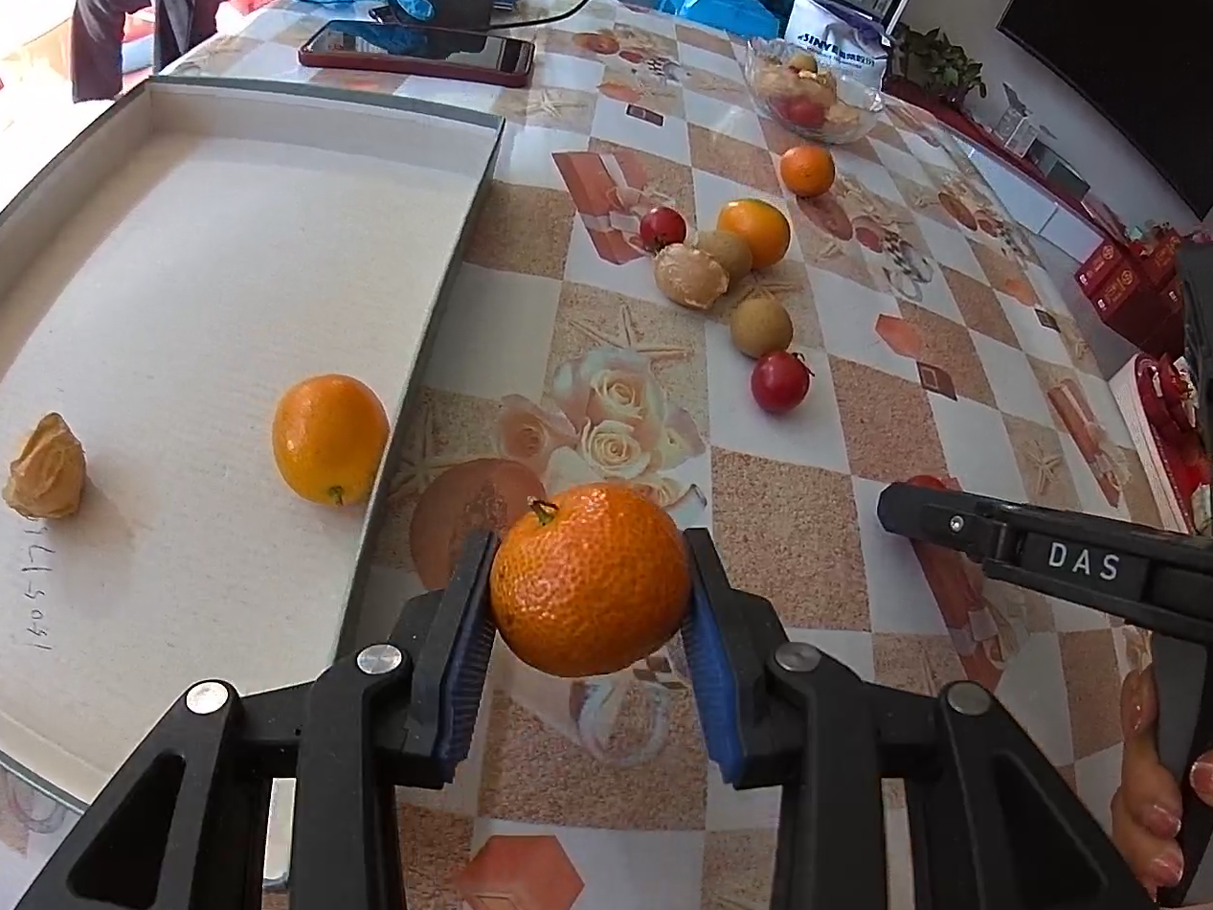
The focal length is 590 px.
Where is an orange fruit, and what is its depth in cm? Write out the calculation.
Location: (592, 577)
Endpoints: (491, 596), (687, 564)
Size in pixels = √((687 − 491)² + (596 − 564)²) = 199 px
Actual size ≈ 3.4 cm
Distance from the camera = focal length × actual size ÷ size in pixels = 590 × 3.4 ÷ 199 = 10.1 cm
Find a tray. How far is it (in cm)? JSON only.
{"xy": [225, 239], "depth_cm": 20.7}
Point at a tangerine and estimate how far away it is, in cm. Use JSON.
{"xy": [756, 222], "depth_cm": 25.9}
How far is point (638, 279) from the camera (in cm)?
25.4
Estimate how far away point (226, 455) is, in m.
0.158
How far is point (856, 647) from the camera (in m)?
0.174
